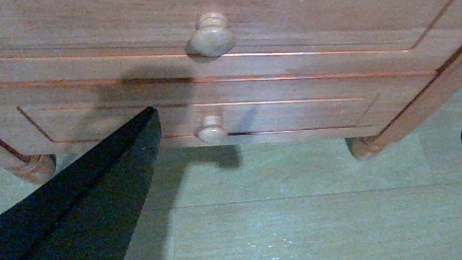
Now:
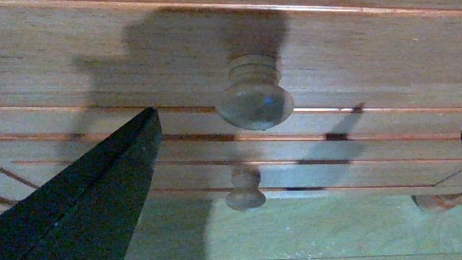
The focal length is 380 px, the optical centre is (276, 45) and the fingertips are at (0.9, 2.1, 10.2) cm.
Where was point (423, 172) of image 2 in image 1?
[341, 111]
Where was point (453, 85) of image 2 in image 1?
[334, 33]
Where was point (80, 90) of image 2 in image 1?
[107, 41]
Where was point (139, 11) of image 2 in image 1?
out of view
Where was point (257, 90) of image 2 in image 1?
[212, 33]
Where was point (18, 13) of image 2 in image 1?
out of view
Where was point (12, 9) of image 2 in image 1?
out of view
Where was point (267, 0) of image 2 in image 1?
out of view
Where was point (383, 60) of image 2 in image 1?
[287, 15]
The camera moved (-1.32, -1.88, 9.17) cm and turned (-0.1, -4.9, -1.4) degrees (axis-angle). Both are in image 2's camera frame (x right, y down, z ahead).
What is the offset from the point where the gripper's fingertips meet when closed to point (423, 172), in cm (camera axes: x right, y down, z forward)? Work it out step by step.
Same point in image 1: (341, 111)
Lens distortion: small
Corrected for the turn = (341, 111) rotated by (0.1, 4.9, 1.4) degrees = (373, 114)
Parallax in y = 114 - 172 = -58 px
Pixels from centre = 114 - 45 = 69 px
Depth = (focal length * move down - pixels from centre * move ahead) / parallax = (380 * (-1.88) - 69 * 9.17) / (-58) = (-714.4 - 632.73) / (-58) = -1347.13 / (-58) = 23.2 cm
Right of the camera = (x - centre x) * depth / focal length = (423 - 276) * 23.2 / 380 = 9.0 cm
Down from the camera = (y - centre y) * depth / focal length = (172 - 45) * 23.2 / 380 = 7.8 cm
Offset = (right, down, depth) - fingertips = (9.0, 7.8, 23.2) - (0.9, 2.1, 10.2) = (8.1, 5.7, 13.0) cm
If I closed now, would that point be between the fingertips? no
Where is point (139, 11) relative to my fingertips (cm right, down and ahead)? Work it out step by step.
Same point in image 1: out of view, so can't triangulate
Depth by eye: about 9.2 cm
Right of the camera = (x - centre x) * depth / focal length = (139 - 276) * 9.2 / 380 = -3.3 cm
Down from the camera = (y - centre y) * depth / focal length = (11 - 45) * 9.2 / 380 = -0.8 cm
Offset = (right, down, depth) - fingertips = (-3.3, -0.8, 9.2) - (0.9, 2.1, 10.2) = (-4.2, -2.9, -1.0) cm
If I closed now, would that point be between the fingertips? no
